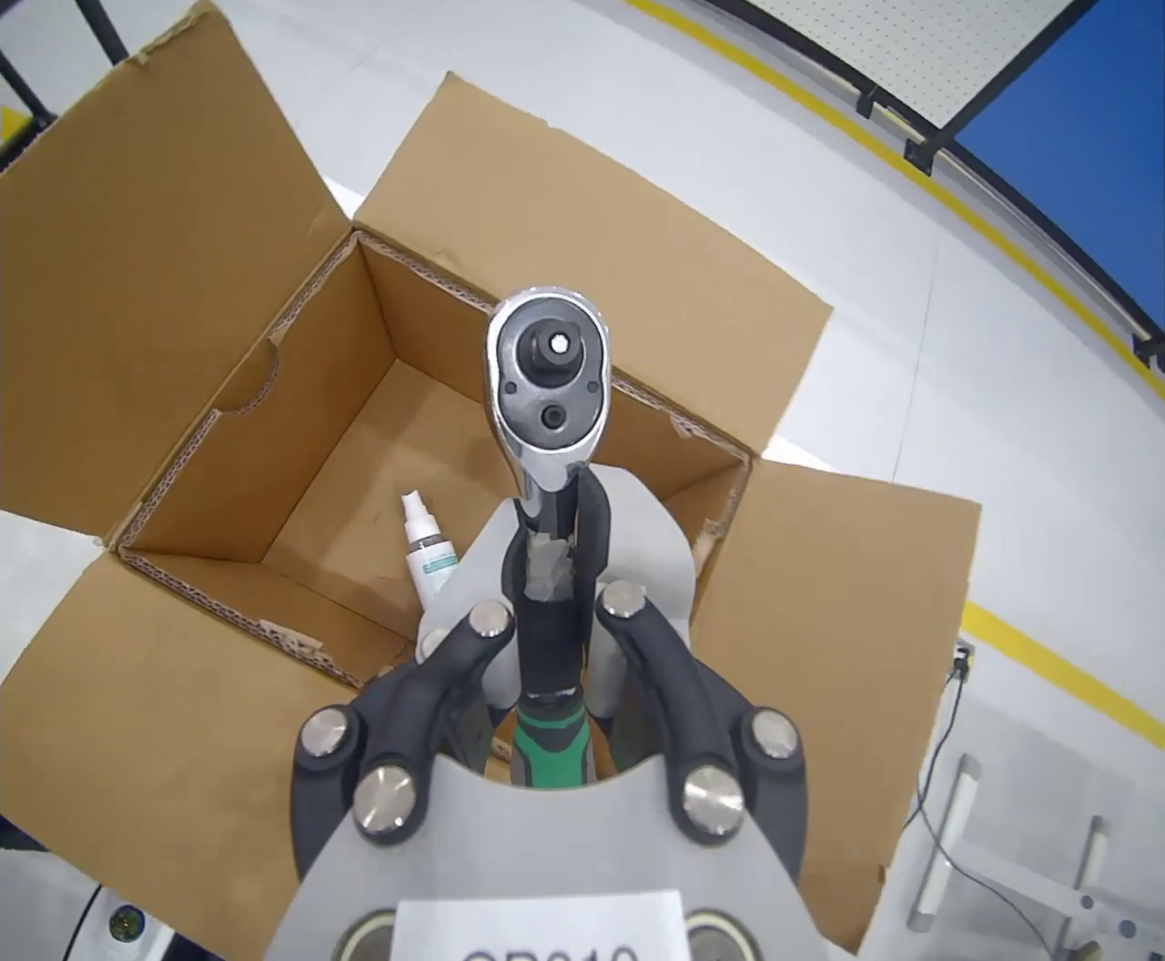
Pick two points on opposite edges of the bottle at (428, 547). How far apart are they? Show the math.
Real size ≈ 3.4 cm
Edges: (407, 554), (450, 542)
Size in pixels = √((450 - 407)² + (554 - 542)²) = 45 px
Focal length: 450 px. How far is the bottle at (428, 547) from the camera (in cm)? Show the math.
Depth = focal length × real size / size in pixels = 450 × 3.4 / 45 = 34.0 cm
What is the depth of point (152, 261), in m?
0.187
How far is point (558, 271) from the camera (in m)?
0.283
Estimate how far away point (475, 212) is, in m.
0.279
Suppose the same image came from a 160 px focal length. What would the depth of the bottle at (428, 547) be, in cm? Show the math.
Depth = focal length × real size / size in pixels = 160 × 3.4 / 45 = 12.1 cm
